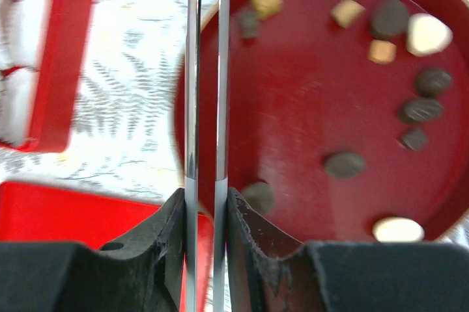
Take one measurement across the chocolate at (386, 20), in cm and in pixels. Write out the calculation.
Actual size ≈ 3.2 cm
Endpoints: (371, 20), (408, 20)
Apparent size = 408 − 371 = 37 px
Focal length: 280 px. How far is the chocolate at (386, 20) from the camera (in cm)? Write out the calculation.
Distance = focal length × actual size / apparent size = 280 × 3.2 / 37 = 24.2 cm
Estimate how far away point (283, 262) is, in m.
0.039
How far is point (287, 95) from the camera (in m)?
0.286
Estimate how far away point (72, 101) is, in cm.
30.0
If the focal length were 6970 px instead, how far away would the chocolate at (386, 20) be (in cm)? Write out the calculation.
Distance = focal length × actual size / apparent size = 6970 × 3.2 / 37 = 602.8 cm
